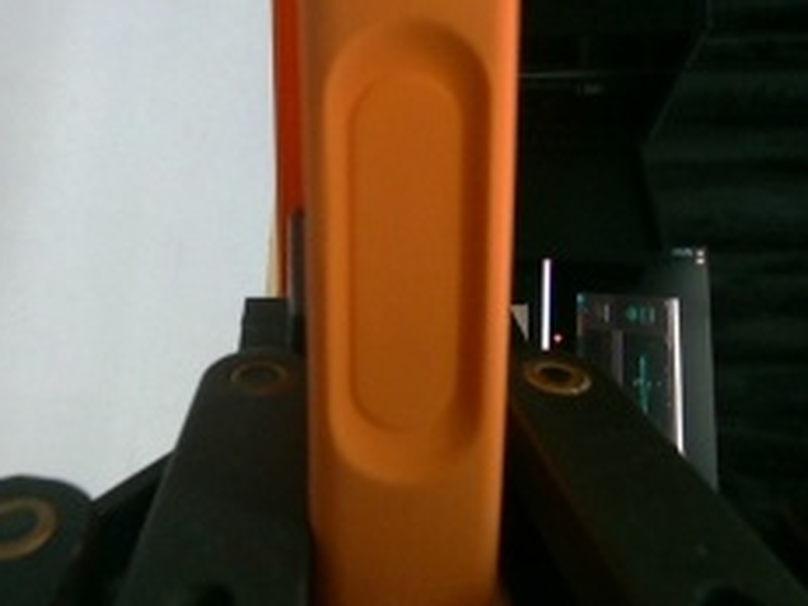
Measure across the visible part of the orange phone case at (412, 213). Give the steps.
True size ≈ 1.3 cm
Edges: (309, 213), (508, 213)
Apparent size = 508 - 309 = 199 px
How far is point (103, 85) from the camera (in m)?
0.285
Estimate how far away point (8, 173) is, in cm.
23.3
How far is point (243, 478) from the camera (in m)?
0.061
